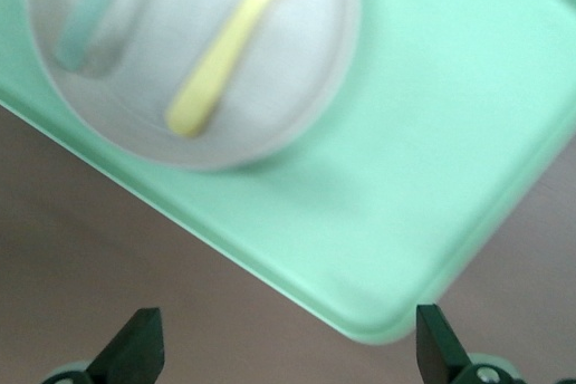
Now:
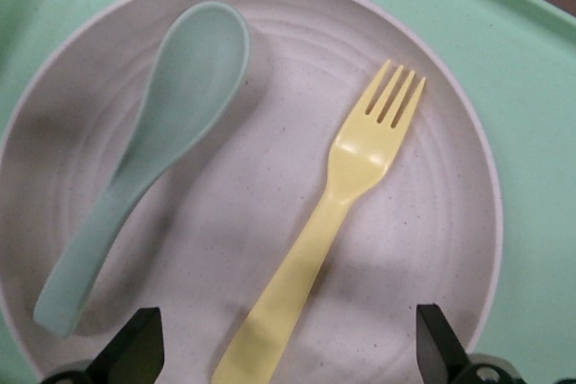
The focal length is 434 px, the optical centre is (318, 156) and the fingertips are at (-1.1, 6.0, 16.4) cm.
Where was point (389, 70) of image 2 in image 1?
out of view
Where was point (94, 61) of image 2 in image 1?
out of view
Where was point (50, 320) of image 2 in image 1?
[66, 56]
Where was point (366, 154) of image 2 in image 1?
out of view
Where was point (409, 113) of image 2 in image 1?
out of view
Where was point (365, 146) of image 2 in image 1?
out of view
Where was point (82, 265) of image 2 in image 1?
[85, 20]
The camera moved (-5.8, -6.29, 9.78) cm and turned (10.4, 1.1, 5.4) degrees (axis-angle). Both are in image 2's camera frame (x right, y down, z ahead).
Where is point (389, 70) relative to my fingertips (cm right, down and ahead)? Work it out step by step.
In image 1: out of view, so can't triangulate
Depth by eye ~ 17.9 cm
Right of the camera = (x - centre x) * depth / focal length = (389 - 318) * 17.9 / 434 = 2.9 cm
Down from the camera = (y - centre y) * depth / focal length = (70 - 156) * 17.9 / 434 = -3.5 cm
From the fingertips = (right, down, depth) - fingertips = (2.9, -3.5, 17.9) - (-1.1, 6.0, 16.4) = (4.0, -9.5, 1.5) cm
Between the fingers? no
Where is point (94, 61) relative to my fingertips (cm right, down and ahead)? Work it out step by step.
In image 1: out of view, so can't triangulate
Depth by eye ~ 17.3 cm
Right of the camera = (x - centre x) * depth / focal length = (94 - 318) * 17.3 / 434 = -8.9 cm
Down from the camera = (y - centre y) * depth / focal length = (61 - 156) * 17.3 / 434 = -3.8 cm
From the fingertips = (right, down, depth) - fingertips = (-8.9, -3.8, 17.3) - (-1.1, 6.0, 16.4) = (-7.8, -9.8, 0.9) cm
Between the fingers? no
